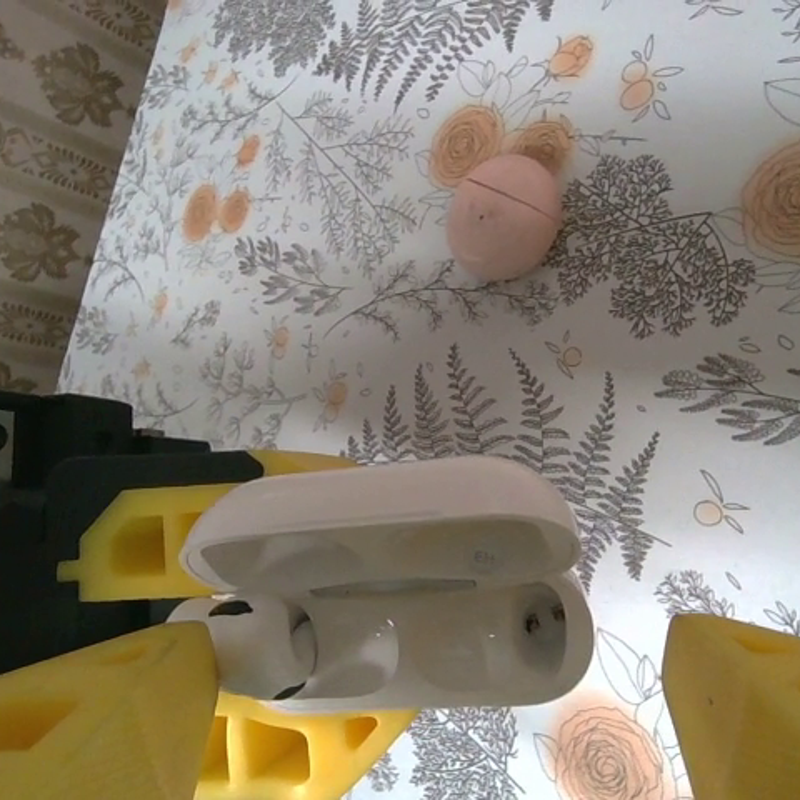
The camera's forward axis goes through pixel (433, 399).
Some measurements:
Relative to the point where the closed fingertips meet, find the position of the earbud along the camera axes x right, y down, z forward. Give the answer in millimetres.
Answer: [-27, 2, 4]
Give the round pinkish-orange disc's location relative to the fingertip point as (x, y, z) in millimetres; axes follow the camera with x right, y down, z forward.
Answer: [27, -104, 153]
